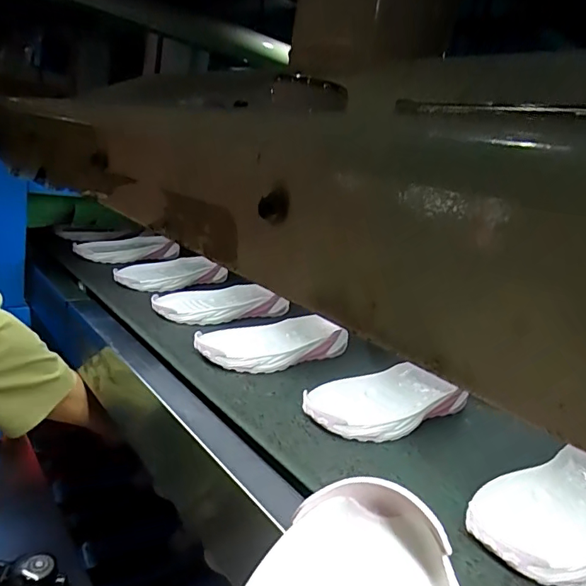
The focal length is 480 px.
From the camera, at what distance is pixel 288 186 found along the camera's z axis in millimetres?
185

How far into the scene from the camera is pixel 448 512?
0.41 meters

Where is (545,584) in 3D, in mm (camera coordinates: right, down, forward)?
(184, 212, 352)

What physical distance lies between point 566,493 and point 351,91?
0.39m

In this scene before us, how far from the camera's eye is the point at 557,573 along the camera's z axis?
13.66 inches

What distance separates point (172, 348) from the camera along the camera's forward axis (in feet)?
1.92

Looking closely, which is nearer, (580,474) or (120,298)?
(580,474)

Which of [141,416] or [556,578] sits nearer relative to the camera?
[556,578]

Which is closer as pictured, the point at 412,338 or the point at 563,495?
the point at 412,338

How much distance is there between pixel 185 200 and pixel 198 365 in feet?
1.20

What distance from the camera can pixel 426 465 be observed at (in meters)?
0.47

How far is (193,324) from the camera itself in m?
0.64

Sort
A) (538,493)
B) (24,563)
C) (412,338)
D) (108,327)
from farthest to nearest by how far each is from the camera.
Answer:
1. (108,327)
2. (24,563)
3. (538,493)
4. (412,338)

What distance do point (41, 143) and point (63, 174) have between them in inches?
0.88

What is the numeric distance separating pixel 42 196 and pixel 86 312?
149 millimetres

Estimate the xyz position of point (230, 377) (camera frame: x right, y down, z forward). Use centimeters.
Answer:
(-7.1, 9.6, 55.1)

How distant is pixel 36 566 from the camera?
1.549ft

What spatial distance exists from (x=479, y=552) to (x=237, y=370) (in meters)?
0.30

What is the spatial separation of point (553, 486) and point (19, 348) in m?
0.55

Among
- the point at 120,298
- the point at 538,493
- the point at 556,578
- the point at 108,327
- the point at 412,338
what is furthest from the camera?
the point at 120,298

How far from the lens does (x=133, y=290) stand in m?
0.69

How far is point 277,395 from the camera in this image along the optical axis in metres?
0.54

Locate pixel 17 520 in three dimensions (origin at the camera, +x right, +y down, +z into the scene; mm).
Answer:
(-434, 359, 762)
